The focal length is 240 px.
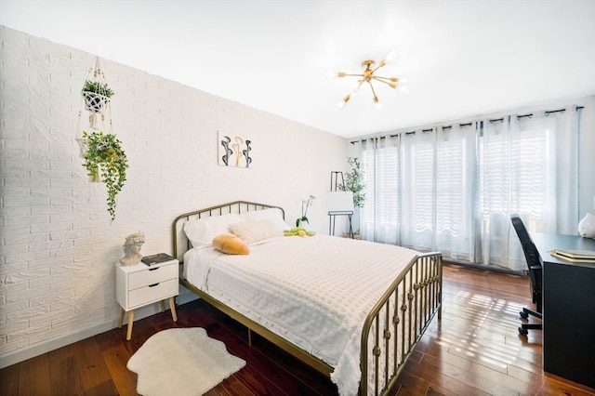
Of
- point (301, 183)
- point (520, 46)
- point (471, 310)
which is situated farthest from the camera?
point (301, 183)

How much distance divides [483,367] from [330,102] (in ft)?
10.4

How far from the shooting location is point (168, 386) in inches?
62.2

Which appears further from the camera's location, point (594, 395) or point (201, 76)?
point (201, 76)

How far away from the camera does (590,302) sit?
1602 millimetres

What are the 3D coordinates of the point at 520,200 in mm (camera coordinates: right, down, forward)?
(3381, 35, 3617)

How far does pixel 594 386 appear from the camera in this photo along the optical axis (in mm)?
1596

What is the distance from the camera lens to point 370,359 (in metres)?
1.26

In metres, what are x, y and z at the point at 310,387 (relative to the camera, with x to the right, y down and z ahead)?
(0.08, 1.28, 1.61)

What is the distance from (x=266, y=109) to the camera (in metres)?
3.60

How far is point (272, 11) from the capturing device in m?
1.66

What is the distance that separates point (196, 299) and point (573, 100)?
565cm

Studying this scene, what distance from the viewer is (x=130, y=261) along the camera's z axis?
7.22 feet

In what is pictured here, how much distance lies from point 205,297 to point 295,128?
10.1 ft

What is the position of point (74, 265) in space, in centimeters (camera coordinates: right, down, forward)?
(-194, 59, 208)

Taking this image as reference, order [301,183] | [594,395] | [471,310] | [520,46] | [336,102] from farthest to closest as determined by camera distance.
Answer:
[301,183] → [336,102] → [471,310] → [520,46] → [594,395]

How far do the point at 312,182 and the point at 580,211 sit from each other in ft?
12.7

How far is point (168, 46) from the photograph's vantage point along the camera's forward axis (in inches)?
80.9

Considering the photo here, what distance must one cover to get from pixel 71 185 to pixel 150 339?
1505 mm

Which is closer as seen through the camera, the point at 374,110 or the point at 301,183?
the point at 374,110

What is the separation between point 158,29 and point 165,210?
66.6 inches

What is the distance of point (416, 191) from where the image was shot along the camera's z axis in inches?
178

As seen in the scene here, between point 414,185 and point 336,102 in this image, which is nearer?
point 336,102
